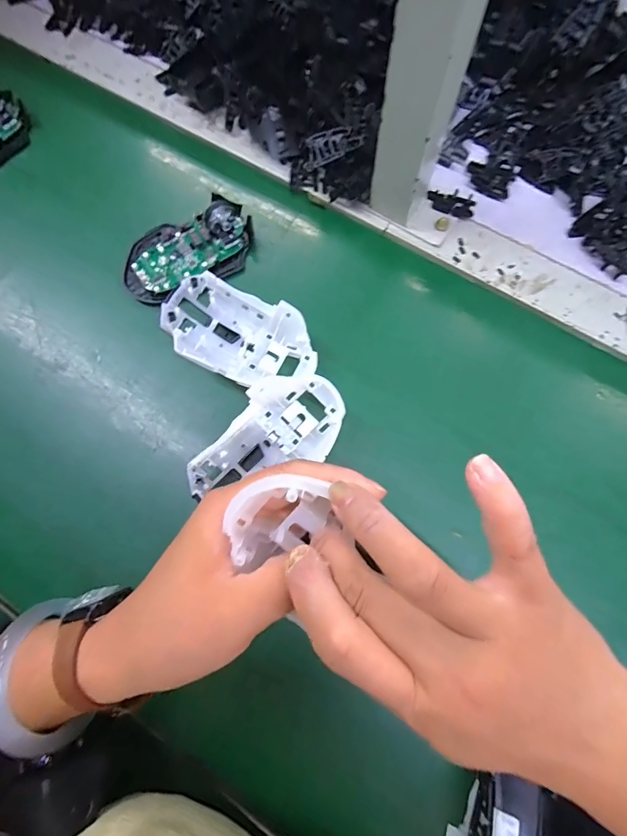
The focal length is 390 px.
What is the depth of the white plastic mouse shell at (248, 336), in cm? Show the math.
Edge pixels: (161, 305), (317, 365)
Actual size: about 12.5 cm
Size in pixels = sqrt((317 - 161)^2 + (365 - 305)^2) = 167 px
Depth = focal length * actual size / size in pixels = 390 * 12.5 / 167 = 29.2 cm
